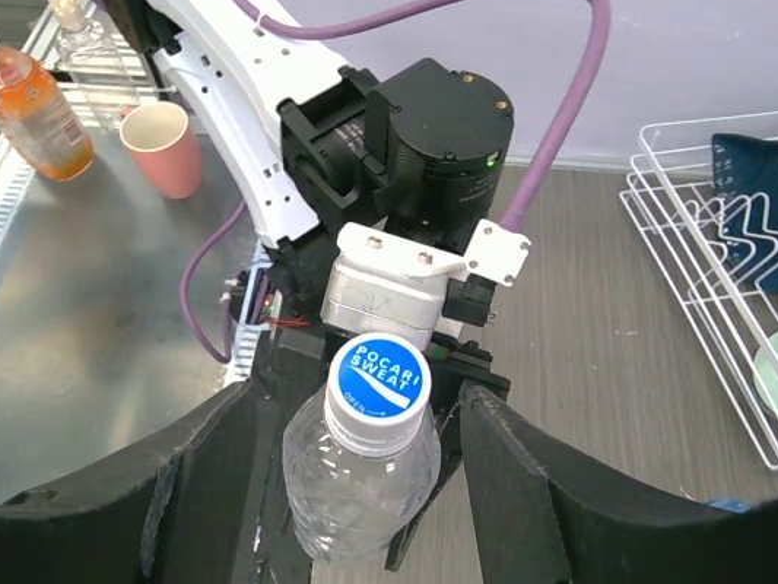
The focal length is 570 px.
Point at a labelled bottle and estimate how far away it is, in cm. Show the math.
Location: (88, 50)
Edges: (65, 71), (117, 48)
Size in pixels = sqrt((117 - 65)^2 + (71 - 48)^2) = 57 px
Actual size ≈ 7.4 cm
Depth = focal length * actual size / size in pixels = 570 * 7.4 / 57 = 74.0 cm
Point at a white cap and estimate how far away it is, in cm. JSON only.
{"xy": [380, 381], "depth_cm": 15.8}
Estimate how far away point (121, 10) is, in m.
0.421
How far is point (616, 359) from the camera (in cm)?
65.0
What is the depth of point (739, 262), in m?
0.648
